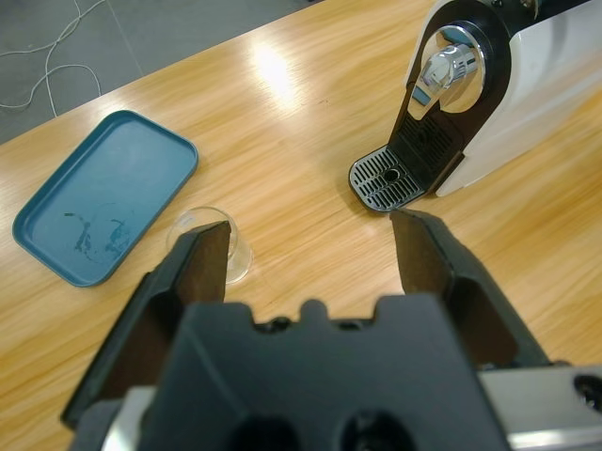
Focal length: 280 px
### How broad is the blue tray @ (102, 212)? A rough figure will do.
approx. 24 cm

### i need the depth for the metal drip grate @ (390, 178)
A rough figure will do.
approx. 36 cm

